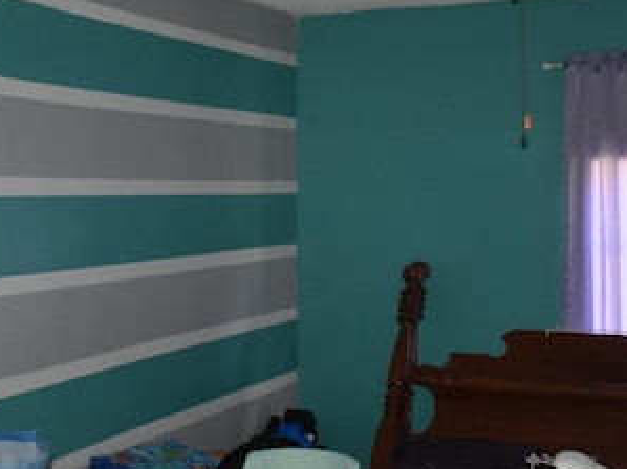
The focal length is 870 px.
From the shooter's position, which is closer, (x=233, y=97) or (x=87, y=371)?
(x=87, y=371)

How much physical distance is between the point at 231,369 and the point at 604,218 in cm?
165

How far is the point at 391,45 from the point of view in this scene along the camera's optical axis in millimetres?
3888

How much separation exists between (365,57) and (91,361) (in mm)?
1891

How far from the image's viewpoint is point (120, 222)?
301 cm

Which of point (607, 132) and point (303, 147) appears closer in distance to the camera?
point (607, 132)

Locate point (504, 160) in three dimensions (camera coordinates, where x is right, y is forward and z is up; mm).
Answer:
(822, 3728, 323)

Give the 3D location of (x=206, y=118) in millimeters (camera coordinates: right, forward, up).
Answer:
(-430, 3452, 469)

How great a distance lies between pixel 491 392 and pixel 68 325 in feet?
5.32

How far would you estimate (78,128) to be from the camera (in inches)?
111

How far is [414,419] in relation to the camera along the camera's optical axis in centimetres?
384

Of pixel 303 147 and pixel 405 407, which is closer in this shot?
pixel 405 407

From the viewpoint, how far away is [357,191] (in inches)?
158

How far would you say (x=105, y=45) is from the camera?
2.90m

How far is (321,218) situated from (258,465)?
143 cm

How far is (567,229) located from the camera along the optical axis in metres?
3.58

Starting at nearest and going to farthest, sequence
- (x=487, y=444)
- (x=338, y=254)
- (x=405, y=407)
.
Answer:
(x=487, y=444) → (x=405, y=407) → (x=338, y=254)

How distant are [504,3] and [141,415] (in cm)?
225

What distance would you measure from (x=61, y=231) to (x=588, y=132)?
210 centimetres

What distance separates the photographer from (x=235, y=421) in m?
3.69

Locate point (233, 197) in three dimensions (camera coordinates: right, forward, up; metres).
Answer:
(-0.34, 3.66, 0.16)

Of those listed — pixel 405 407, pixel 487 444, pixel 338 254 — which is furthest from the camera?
pixel 338 254

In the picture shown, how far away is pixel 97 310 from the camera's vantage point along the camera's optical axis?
9.55 feet
